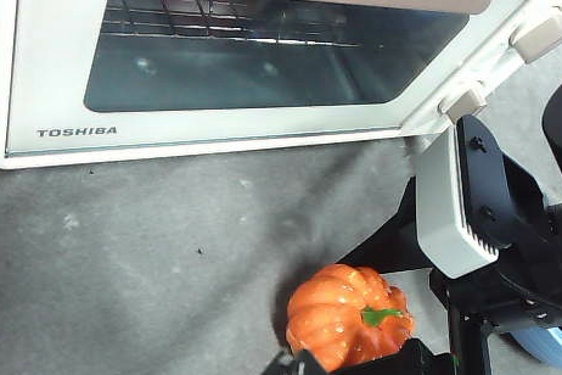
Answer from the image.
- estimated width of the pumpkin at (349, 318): 8 centimeters.
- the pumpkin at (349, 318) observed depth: 33 centimeters.
